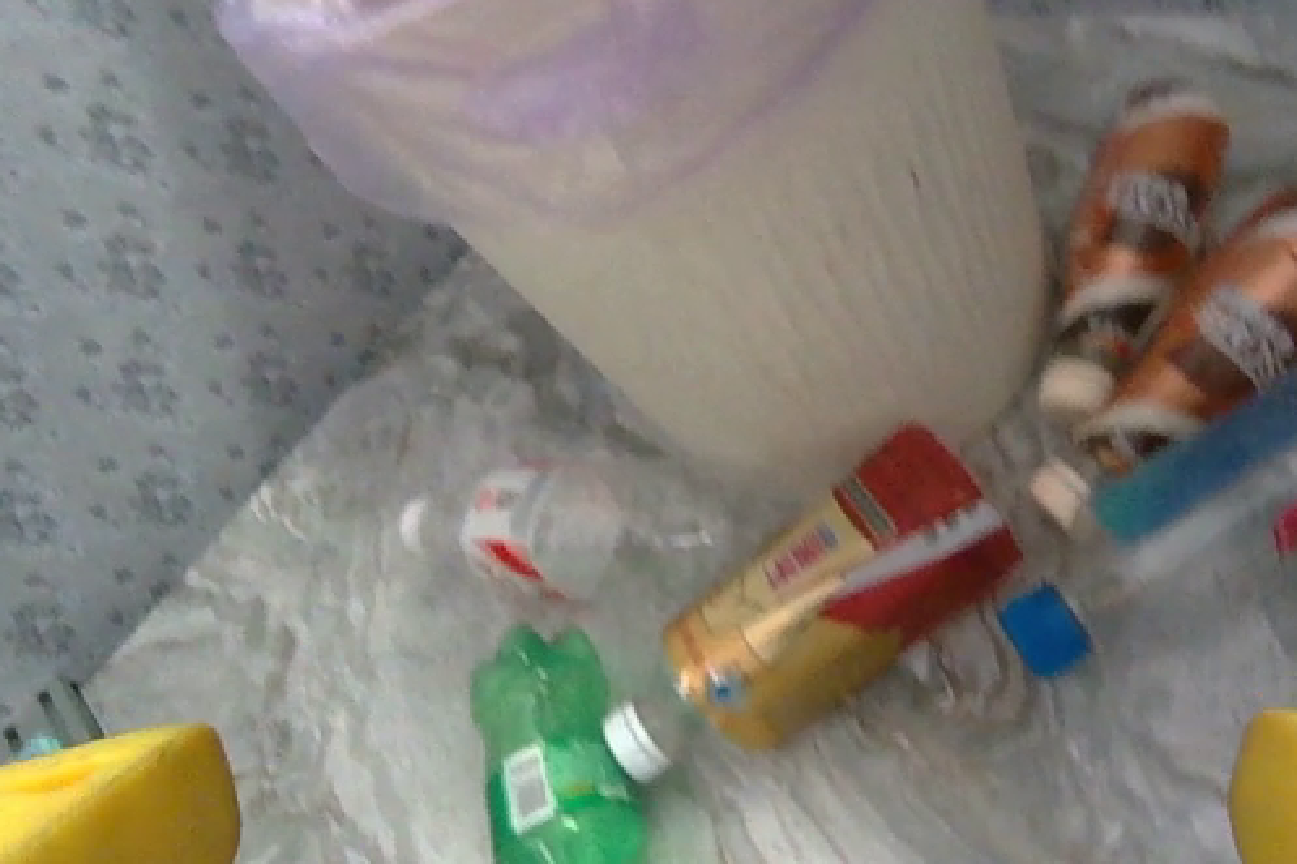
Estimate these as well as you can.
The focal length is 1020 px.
From the camera's angle, does the blue-labelled bottle at (x=1201, y=473) head right if it's pushed at the gold-and-red bottle at (x=836, y=596)? no
If a spotlight sweeping sideways lit the blue-labelled bottle at (x=1201, y=473) first and then the gold-and-red bottle at (x=836, y=596), which way was it moving, right or left? left
